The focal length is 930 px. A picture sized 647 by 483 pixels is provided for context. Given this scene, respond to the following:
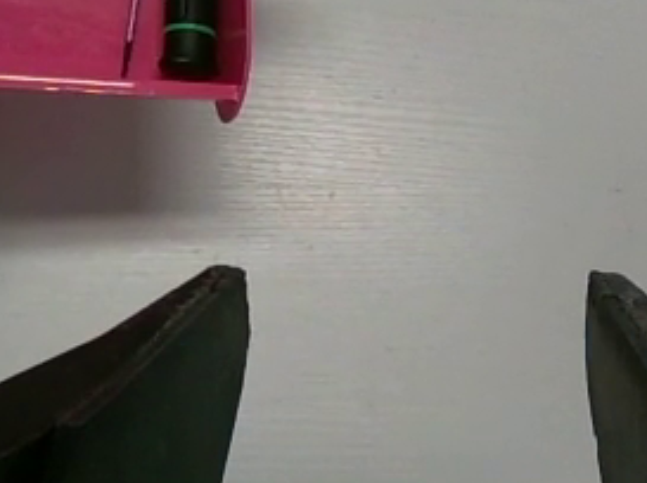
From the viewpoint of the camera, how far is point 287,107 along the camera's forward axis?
431 millimetres

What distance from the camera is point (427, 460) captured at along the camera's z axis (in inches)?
16.71

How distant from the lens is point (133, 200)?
418 mm

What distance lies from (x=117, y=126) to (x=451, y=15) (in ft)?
0.541

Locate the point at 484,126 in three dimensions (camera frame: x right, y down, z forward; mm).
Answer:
(78, -56, 443)

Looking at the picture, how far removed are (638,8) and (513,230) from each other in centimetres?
13.8

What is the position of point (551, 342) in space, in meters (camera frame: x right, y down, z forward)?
(0.109, 0.048, 0.437)

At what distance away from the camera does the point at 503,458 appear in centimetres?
42.9

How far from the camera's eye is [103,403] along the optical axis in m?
0.095

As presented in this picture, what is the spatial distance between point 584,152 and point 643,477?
366mm

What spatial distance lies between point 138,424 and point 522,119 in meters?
0.370

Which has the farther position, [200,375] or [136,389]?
[200,375]

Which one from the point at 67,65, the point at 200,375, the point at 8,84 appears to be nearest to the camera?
the point at 200,375

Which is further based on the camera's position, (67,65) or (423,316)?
(423,316)

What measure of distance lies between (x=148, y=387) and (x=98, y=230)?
318 mm

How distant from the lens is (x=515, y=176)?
0.442 metres

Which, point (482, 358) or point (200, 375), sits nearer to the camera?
point (200, 375)

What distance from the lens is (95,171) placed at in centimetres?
41.7

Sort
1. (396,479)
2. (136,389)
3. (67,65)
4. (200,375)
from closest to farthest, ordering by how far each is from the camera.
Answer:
(136,389) < (200,375) < (67,65) < (396,479)

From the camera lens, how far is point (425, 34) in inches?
17.45

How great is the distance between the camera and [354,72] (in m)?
0.437

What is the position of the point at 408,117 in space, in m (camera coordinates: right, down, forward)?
(0.041, -0.059, 0.438)

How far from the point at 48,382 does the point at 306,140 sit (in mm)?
336
